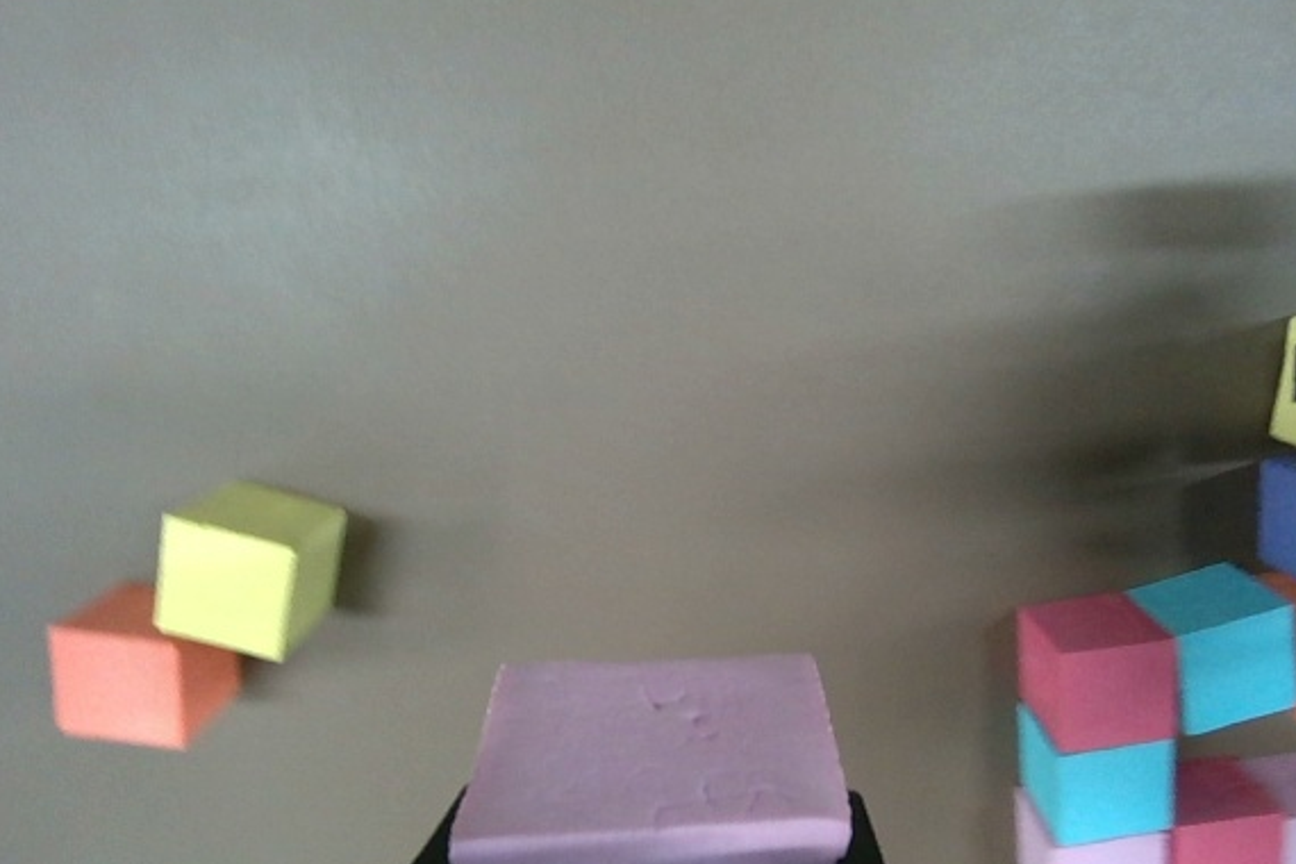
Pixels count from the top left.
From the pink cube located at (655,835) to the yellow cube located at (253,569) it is 0.353 m.
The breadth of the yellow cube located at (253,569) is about 0.089 m.
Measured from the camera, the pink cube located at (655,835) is 0.127 m away.
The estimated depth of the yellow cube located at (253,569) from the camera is 0.411 m.
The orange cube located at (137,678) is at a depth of 0.435 m.
